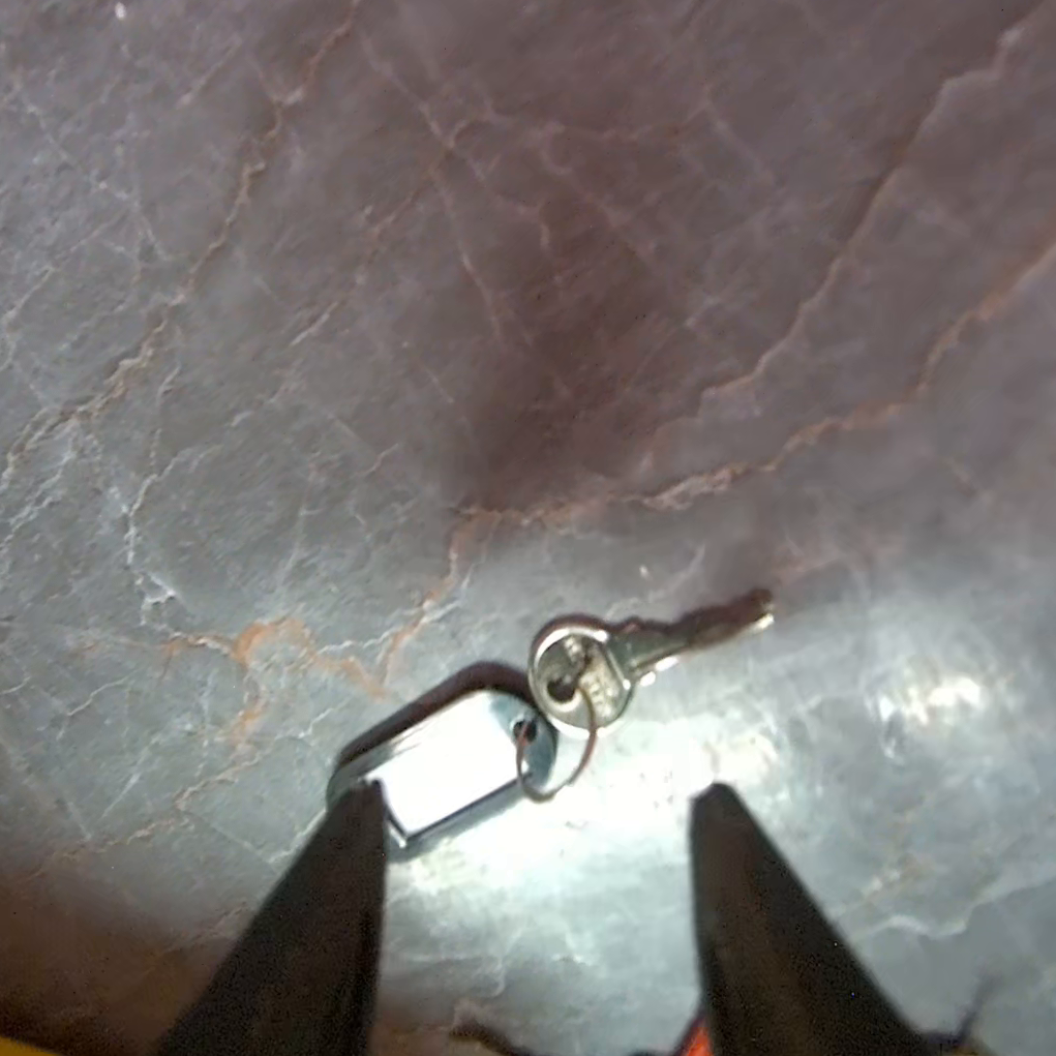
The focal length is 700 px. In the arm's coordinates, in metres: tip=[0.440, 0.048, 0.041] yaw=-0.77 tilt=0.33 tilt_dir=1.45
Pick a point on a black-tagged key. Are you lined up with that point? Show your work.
Black-tagged key: at (557, 687)
Spot straight below the gripper: (563, 714)
Gap right in the picture ≈ -0.001 m
Gap up in the picture ≈ 0.006 m
Picture right, in the arm's axes = (cos(yaw), sin(yaw)) = (cos(-0.77), sin(-0.77)) = (0.718, -0.696)
Picture up, in the arm's axes = (-sin(yaw), cos(yaw)) = (0.696, 0.718)
Move = gap right * picture right + gap up * picture up = -0.001 * (0.718, -0.696) + 0.006 * (0.696, 0.718) = (0.003, 0.005) m
New position = tip + move = (0.440, 0.048) + (0.003, 0.005) = (0.443, 0.053) m
Length of the move = sqrt(0.003^2 + 0.005^2) = 0.006 m
Lined up (within 0.02 m)? 0.006 < 0.02, so yes
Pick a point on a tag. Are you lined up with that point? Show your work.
Tag: at (448, 783)
Spot straight below the gripper: (563, 714)
Gap right in the picture ≈ -0.020 m
Gap up in the picture ≈ -0.014 m
Picture right, in the arm's axes = (cos(yaw), sin(yaw)) = (cos(-0.77), sin(-0.77)) = (0.718, -0.696)
Picture up, in the arm's axes = (-sin(yaw), cos(yaw)) = (0.696, 0.718)
Move = gap right * picture right + gap up * picture up = -0.020 * (0.718, -0.696) + (-0.014) * (0.696, 0.718) = (-0.024, 0.004) m
New position = tip + move = (0.440, 0.048) + (-0.024, 0.004) = (0.416, 0.052) m
Length of the move = sqrt((-0.024)^2 + 0.004^2) = 0.024 m
Lined up (within 0.02 m)? 0.024 >= 0.02, so no
